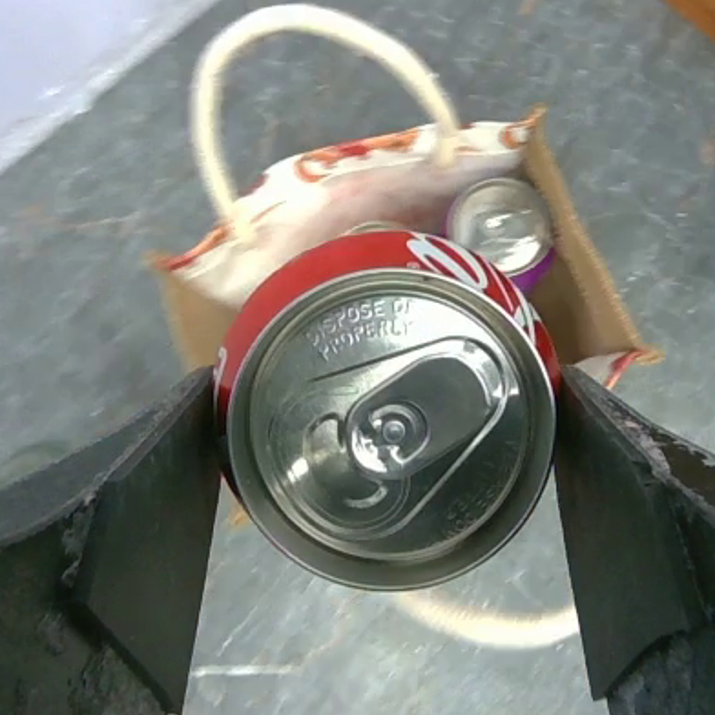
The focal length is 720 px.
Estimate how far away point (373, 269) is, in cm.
11.6
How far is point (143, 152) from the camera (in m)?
0.519
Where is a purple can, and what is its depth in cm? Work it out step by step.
Pixel: (500, 219)
Endpoints: (464, 192), (553, 258)
Apparent span = sqrt((553 - 464)**2 + (258 - 192)**2) = 111 px
Physical span ~ 5.9 cm
Distance from the camera = focal length * physical span / apparent span = 720 * 5.9 / 111 = 38.3 cm
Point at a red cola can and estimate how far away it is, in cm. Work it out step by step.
Pixel: (385, 376)
Endpoints: (387, 232), (387, 588)
Apparent span = 588 - 232 = 356 px
Physical span ~ 6.1 cm
Distance from the camera = focal length * physical span / apparent span = 720 * 6.1 / 356 = 12.3 cm
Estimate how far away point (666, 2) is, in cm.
51.2
